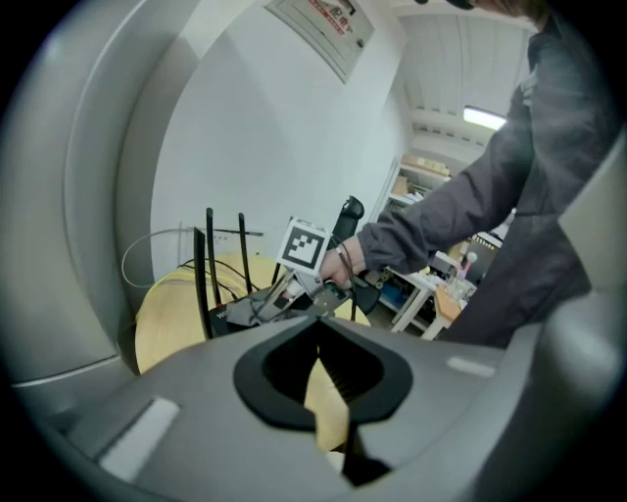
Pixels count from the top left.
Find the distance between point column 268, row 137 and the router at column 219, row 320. Point column 268, row 137 and the router at column 219, row 320 sit about 56.0 centimeters from each other.
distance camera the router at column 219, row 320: The depth at the router at column 219, row 320 is 22.1 centimeters.
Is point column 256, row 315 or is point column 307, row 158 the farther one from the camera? Between point column 256, row 315 and point column 307, row 158, the one lying at greater depth is point column 307, row 158.
